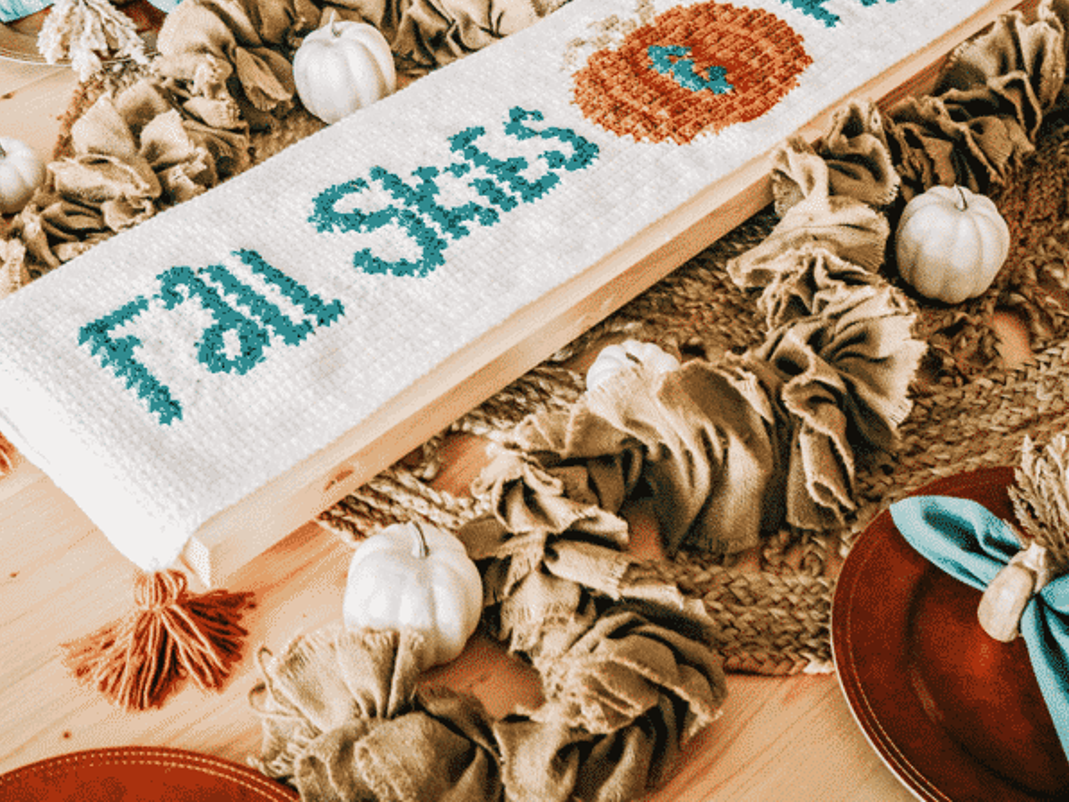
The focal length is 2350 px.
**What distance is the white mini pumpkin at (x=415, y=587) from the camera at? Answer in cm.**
Estimated at 165.4 centimeters.

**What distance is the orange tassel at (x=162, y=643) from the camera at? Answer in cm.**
Estimated at 165.3 centimeters.

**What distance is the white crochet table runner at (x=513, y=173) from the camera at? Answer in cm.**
Estimated at 196.5 centimeters.

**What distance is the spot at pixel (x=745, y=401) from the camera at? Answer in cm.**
Estimated at 178.1 centimeters.

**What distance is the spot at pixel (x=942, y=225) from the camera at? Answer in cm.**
Estimated at 193.5 centimeters.

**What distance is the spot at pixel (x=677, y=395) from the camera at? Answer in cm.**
Estimated at 176.3 centimeters.

